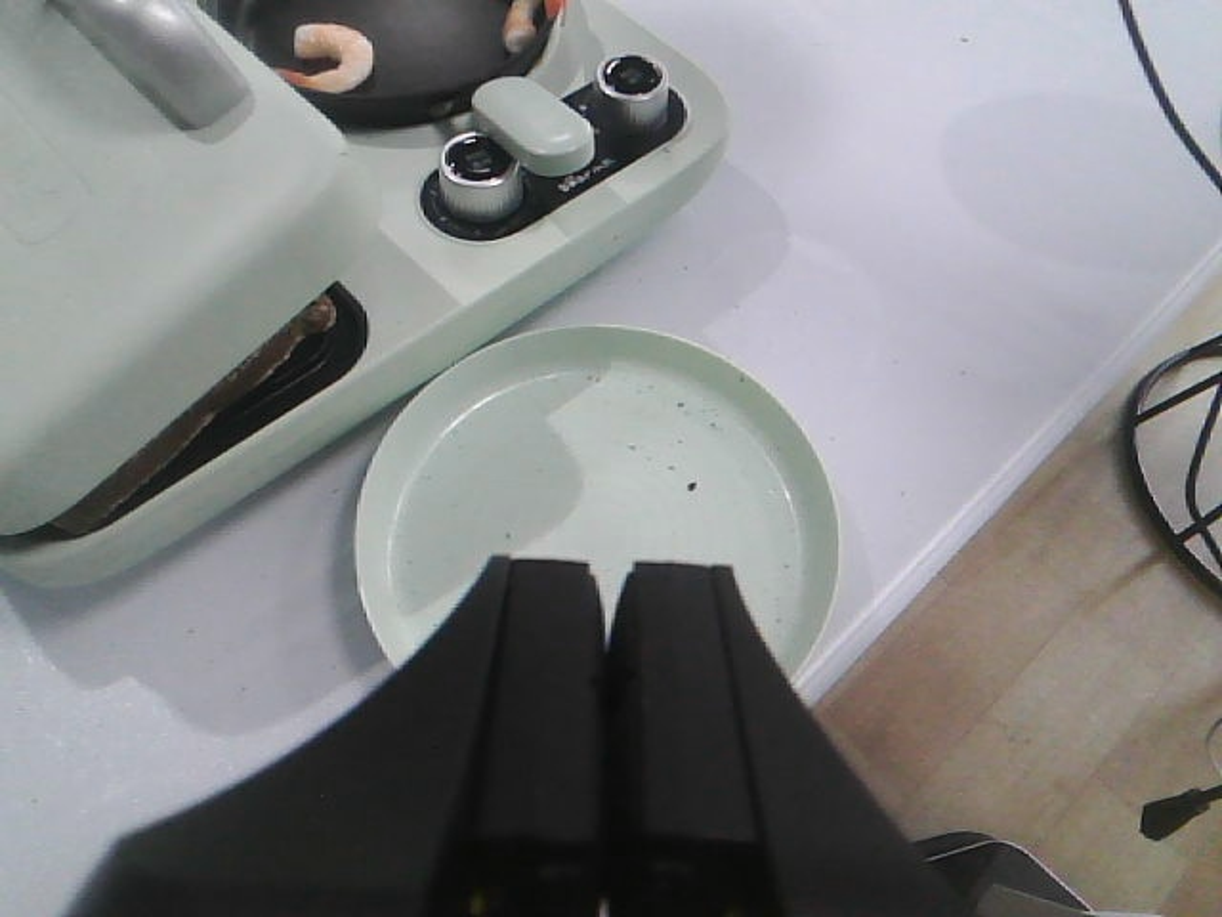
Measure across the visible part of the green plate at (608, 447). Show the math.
Actual span ≈ 18.2 cm
Edges: (363, 491), (832, 505)
Span in the image = sqrt((832 - 363)^2 + (505 - 491)^2) = 469 px
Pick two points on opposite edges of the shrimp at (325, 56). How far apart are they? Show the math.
Actual span ≈ 3.6 cm
Edges: (295, 50), (371, 66)
Span in the image = sqrt((371 - 295)^2 + (66 - 50)^2) = 78 px
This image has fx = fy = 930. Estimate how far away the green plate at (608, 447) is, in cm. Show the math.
Depth = focal length * actual span / span in the image = 930 * 18.2 / 469 = 36.1 cm
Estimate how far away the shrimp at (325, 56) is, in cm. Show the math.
Depth = focal length * actual span / span in the image = 930 * 3.6 / 78 = 42.9 cm
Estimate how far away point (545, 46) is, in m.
0.44
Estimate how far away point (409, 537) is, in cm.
36.4
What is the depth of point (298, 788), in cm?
6.9
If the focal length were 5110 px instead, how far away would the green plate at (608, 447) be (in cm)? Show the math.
Depth = focal length * actual span / span in the image = 5110 * 18.2 / 469 = 198.3 cm
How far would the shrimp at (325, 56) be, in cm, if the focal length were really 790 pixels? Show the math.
Depth = focal length * actual span / span in the image = 790 * 3.6 / 78 = 36.5 cm
